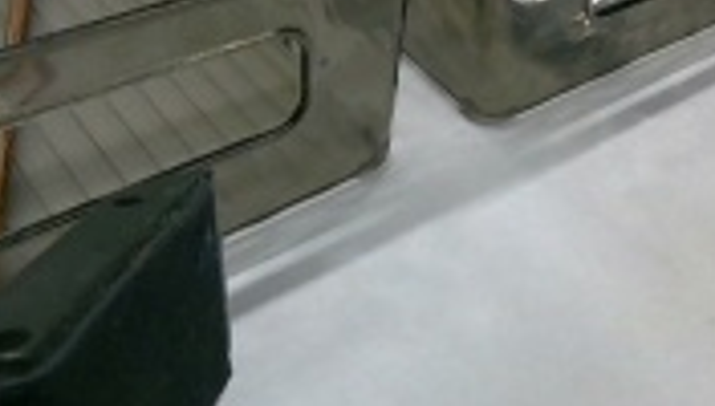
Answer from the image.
What's the camera's distance to the point at 335,196? [m] Format: JSON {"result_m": 0.25}
What's the depth to the point at 50,123? [m] Format: JSON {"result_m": 0.26}
Which is the far one, the point at 672,225 or the point at 71,302? Format: JSON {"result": "point at 672,225"}
Give an estimate of the distance between the point at 432,306 and the point at 672,225. [m] Format: JSON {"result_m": 0.08}
What's the distance from my viewpoint to the point at 46,294? [m] Format: JSON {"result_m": 0.08}
Which one is closer up, the point at 209,99 or the point at 432,306? Format: JSON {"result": "point at 432,306"}
